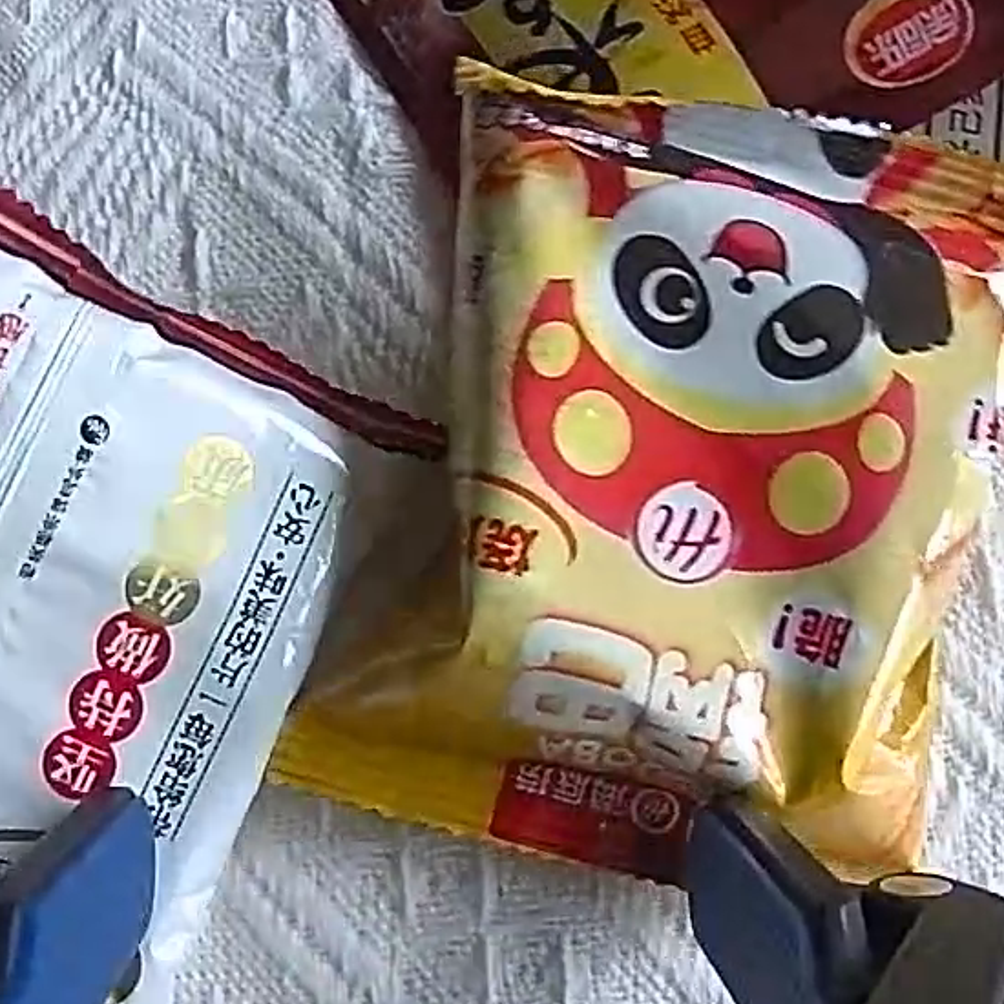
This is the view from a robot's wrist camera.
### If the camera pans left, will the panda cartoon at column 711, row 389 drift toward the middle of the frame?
No.

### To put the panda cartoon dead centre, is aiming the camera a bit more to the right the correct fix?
Yes.

